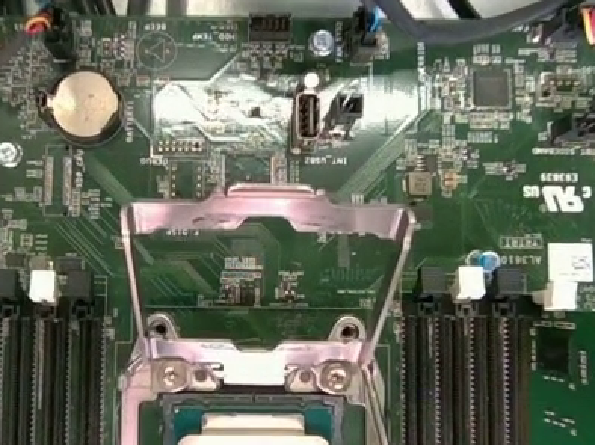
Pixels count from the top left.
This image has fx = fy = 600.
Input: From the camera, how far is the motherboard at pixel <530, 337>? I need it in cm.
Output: 16.7 cm
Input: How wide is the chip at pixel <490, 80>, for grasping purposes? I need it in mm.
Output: 11 mm
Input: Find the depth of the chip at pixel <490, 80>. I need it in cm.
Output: 18.1 cm
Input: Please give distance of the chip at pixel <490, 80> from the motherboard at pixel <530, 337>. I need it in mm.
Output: 78 mm
